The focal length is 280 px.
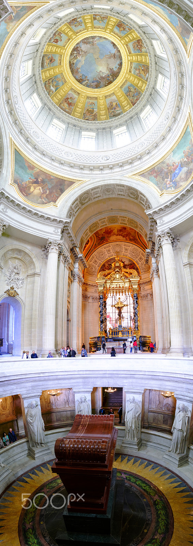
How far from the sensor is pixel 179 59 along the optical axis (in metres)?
12.9

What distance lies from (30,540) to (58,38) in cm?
2197

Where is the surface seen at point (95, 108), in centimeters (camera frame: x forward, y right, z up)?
(1989, -9, 1182)

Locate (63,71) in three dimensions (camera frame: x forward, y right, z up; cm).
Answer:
(1805, -217, 1315)

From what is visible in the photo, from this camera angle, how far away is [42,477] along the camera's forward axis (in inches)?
287

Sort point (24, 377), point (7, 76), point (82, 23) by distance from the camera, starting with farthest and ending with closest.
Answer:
point (82, 23) > point (7, 76) > point (24, 377)

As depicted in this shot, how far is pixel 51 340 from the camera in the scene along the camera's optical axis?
14.5 meters

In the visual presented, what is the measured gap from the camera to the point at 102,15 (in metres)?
16.0

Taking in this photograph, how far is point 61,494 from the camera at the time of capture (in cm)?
643

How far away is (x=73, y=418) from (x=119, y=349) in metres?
9.58

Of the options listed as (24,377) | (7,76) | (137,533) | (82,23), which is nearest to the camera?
(137,533)

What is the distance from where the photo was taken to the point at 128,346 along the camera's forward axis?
21.3 meters

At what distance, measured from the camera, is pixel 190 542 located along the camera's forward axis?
4918 millimetres

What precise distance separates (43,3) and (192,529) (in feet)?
49.8

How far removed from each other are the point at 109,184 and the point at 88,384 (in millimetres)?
12995

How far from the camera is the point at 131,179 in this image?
17.7 m

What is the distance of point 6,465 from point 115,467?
3.06m

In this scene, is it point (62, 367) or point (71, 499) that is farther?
point (62, 367)

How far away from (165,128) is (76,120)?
7.18 meters

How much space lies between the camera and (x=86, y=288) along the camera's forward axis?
2633cm

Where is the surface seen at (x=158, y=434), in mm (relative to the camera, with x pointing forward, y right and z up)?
(9188, 2058, -5369)

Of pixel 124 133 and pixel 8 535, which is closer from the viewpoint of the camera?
pixel 8 535

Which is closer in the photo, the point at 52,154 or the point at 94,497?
the point at 94,497
